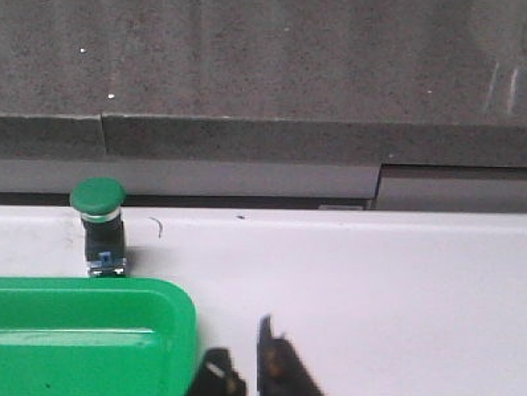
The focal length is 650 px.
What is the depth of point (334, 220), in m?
0.556
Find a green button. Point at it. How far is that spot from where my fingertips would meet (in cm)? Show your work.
Where the fingertips would meet: at (255, 394), depth ≈ 11.7 cm
Green button: at (97, 196), depth ≈ 45.8 cm
Ahead = object depth - fingertip depth = 45.8 - 11.7 = 34.1 cm
Right of the fingertips ≈ -10.2 cm
Down from the fingertips ≈ -4.5 cm
Total distance = √(ahead² + right² + down²) = √(34.1² + (-10.2)² + (-4.5)²) = 35.9 cm
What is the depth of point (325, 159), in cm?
52.5
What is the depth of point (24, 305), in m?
0.450
